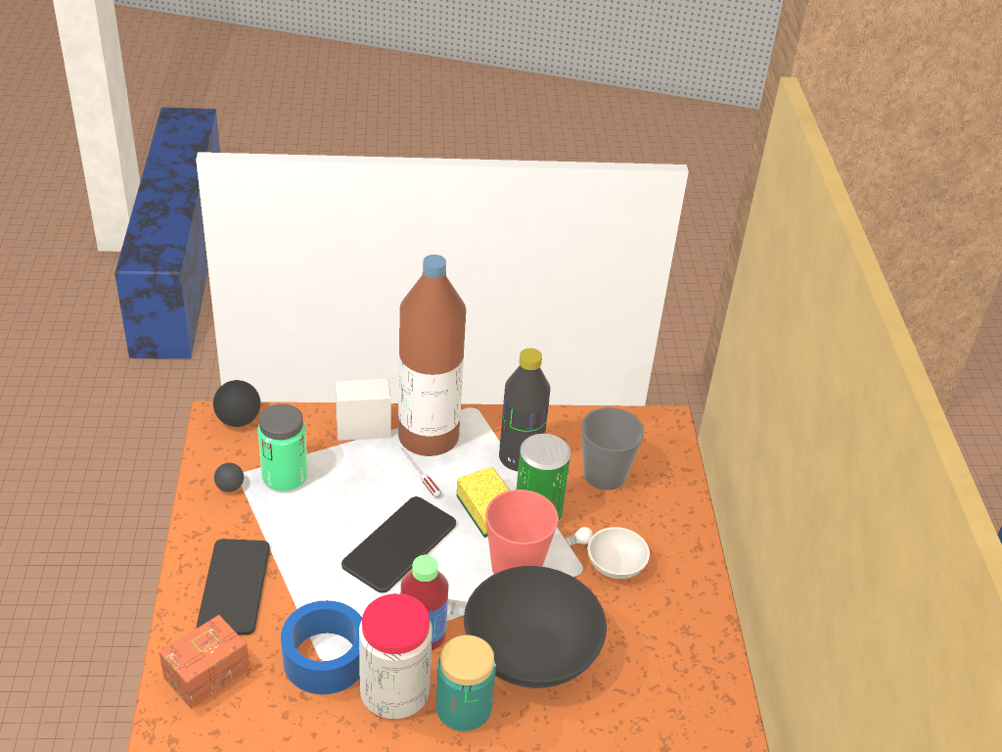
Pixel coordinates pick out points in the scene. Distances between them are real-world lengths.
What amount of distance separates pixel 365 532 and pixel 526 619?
254 millimetres

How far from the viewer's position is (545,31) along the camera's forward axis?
3894 mm

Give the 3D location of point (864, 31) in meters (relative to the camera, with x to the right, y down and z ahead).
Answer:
(0.641, -0.607, 2.286)

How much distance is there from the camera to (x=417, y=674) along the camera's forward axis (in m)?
1.466

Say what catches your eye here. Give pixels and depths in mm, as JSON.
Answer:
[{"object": "plug", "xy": [459, 594], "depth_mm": 1638}, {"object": "bottle", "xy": [431, 362], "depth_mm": 1719}]

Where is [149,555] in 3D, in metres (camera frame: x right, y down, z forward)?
(-0.677, 0.346, 2.494)

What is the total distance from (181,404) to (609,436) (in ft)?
4.246

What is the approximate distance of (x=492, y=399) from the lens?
2332 mm

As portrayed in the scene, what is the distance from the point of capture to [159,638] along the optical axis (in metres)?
1.578

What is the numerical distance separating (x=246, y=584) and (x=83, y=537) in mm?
1008

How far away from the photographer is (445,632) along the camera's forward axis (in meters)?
1.599

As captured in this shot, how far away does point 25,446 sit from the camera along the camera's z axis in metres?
2.687

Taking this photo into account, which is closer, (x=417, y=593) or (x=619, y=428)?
(x=417, y=593)

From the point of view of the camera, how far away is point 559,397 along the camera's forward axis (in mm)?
2336

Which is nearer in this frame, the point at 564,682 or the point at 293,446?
the point at 564,682

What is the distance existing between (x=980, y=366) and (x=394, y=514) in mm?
1858

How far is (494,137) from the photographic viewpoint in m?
3.697

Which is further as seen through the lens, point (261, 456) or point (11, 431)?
point (11, 431)
